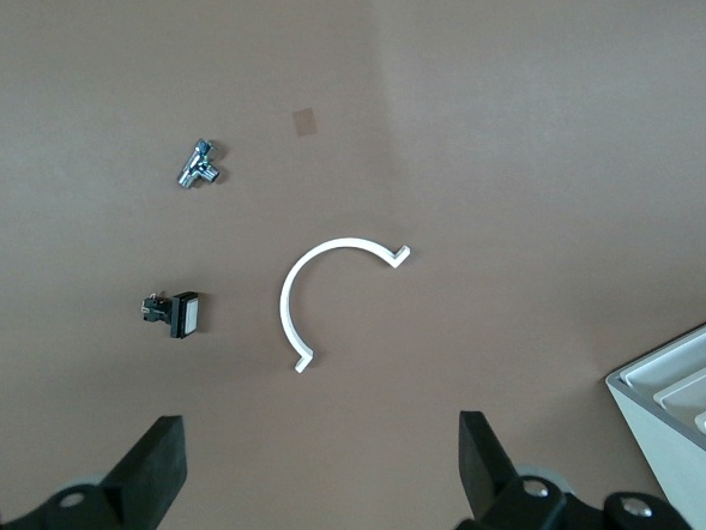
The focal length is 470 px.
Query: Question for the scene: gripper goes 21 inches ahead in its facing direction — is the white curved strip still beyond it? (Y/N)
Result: N
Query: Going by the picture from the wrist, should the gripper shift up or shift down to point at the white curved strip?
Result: up
